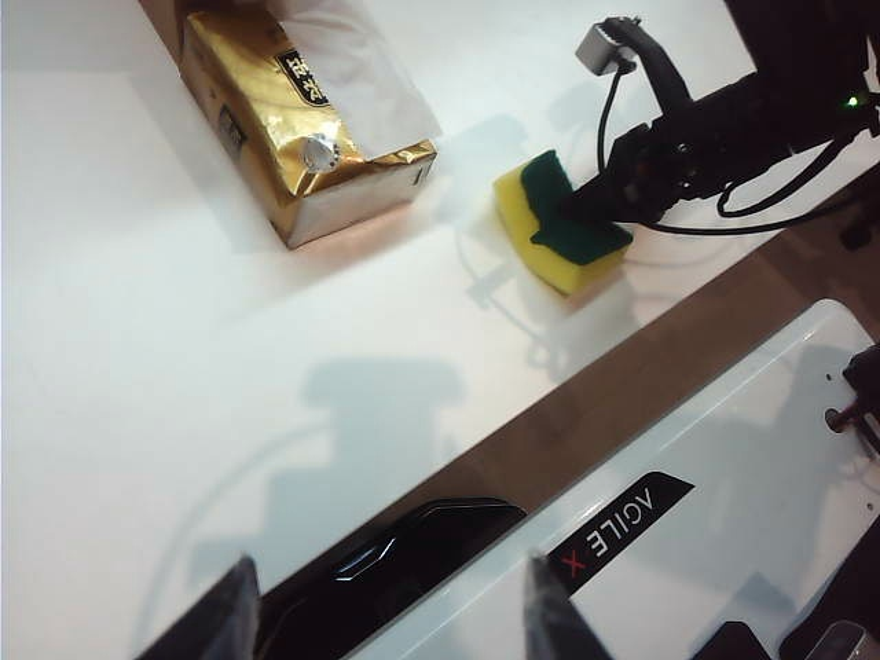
### Sorting by position in the frame with the highest in the image listed first, which of the tissue pack or the sponge comes first?
[A] the sponge [B] the tissue pack
B

### A gripper heading camera-left to come level with the logo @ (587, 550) halts here. Which error is this, overshot or stopped short?
[A] overshot [B] stopped short
A

### If the logo gets towed away from the middle of the image, which side goes last, left or right?
[A] right [B] left
B

### With left and right reversed by mistake, which of the tissue pack or the sponge would be picked as 'the one on the right'?
[A] the sponge [B] the tissue pack
B

### Splitting the picture with one vertical line so the tissue pack and the sponge land on different sides, which side gets the sponge: left or right?
[A] right [B] left
A

